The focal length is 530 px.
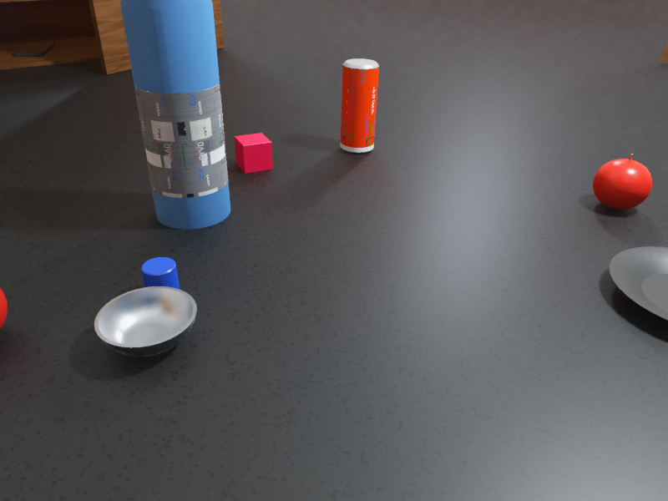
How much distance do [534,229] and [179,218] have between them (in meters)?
0.415

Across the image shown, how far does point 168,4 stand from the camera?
0.486 metres

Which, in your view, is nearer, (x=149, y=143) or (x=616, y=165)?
(x=149, y=143)

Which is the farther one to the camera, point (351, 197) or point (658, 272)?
point (351, 197)

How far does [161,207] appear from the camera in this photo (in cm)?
60.1

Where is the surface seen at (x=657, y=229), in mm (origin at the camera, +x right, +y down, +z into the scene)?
(390, -26, 633)

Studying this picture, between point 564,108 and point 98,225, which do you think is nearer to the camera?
point 98,225

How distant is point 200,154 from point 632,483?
1.569ft

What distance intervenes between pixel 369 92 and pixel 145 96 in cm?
34.8

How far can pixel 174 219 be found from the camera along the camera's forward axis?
60.0 centimetres

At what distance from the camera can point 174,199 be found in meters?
0.587

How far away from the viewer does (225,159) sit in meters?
0.605

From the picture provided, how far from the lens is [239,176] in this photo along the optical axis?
2.417 ft

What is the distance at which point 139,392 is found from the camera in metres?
0.392

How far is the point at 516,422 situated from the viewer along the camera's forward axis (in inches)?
14.84

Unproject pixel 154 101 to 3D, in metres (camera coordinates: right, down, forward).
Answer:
(-0.182, -0.151, 0.531)

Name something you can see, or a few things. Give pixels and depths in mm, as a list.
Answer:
- can (358,105): 777 mm
- cylinder (160,273): 473 mm
- bowl (146,321): 457 mm
- cube (253,153): 735 mm

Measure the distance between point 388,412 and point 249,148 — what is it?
0.461m
